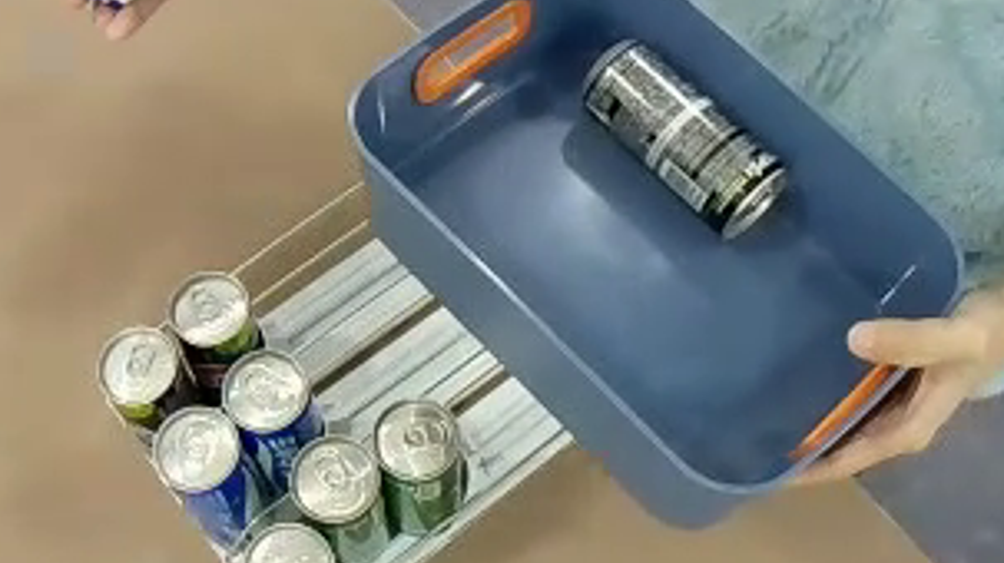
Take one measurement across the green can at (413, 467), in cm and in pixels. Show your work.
Actual span ≈ 4.8 cm
Edge pixels: (383, 474), (464, 457)
Span in pixels = √((464 − 383)² + (474 − 457)²) = 83 px
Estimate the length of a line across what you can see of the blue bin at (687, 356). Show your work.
Actual span ≈ 29.0 cm
Edge pixels: (449, 24), (850, 424)
Span in pixels = √((850 − 449)² + (424 − 24)²) = 566 px
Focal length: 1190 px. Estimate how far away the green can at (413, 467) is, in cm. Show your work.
Distance from the camera = focal length × actual span / span in pixels = 1190 × 4.8 / 83 = 68.8 cm
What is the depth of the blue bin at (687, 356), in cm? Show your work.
Distance from the camera = focal length × actual span / span in pixels = 1190 × 29.0 / 566 = 61.0 cm
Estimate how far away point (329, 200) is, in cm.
88.3
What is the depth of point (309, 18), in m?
0.95
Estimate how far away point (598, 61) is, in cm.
66.9
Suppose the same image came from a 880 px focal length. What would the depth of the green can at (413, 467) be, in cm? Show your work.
Distance from the camera = focal length × actual span / span in pixels = 880 × 4.8 / 83 = 50.9 cm
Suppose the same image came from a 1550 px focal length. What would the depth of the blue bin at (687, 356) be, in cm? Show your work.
Distance from the camera = focal length × actual span / span in pixels = 1550 × 29.0 / 566 = 79.4 cm
